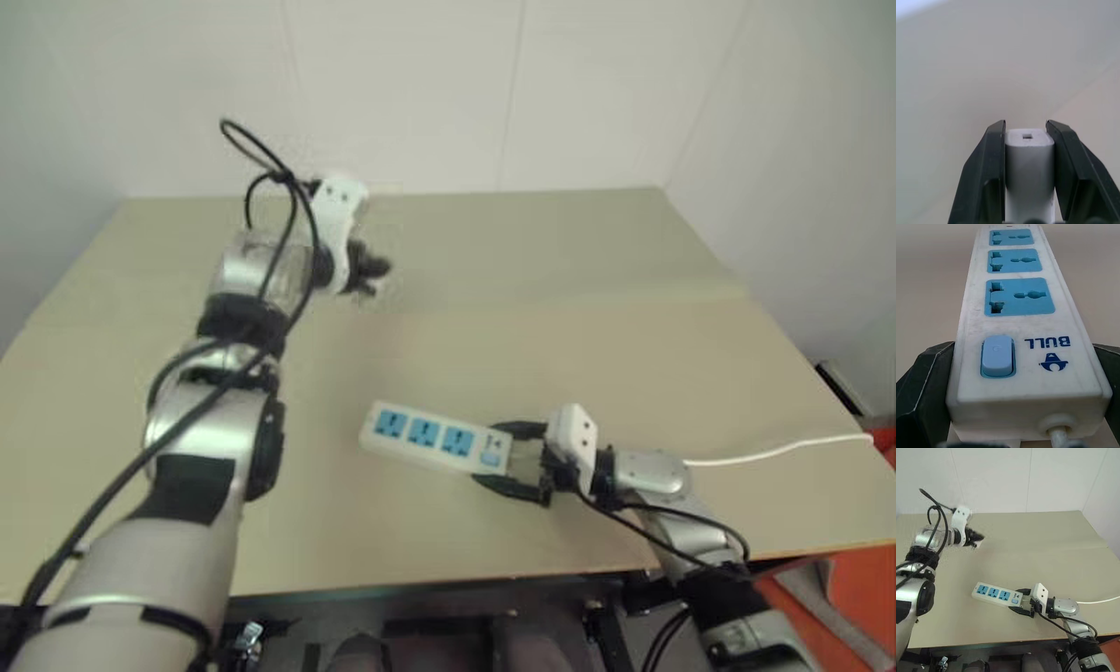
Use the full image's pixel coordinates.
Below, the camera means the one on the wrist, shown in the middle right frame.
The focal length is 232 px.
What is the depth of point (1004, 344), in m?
0.08
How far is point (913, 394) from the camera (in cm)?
6.1
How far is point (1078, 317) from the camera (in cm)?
9.7
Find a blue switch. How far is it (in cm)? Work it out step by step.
Pixel: (997, 356)
Edges: (981, 356), (1013, 356)
Size in pixels = 1013 - 981 = 32 px
Real size ≈ 1.1 cm
Distance from the camera = focal length * real size / size in pixels = 232 * 1.1 / 32 = 8.0 cm
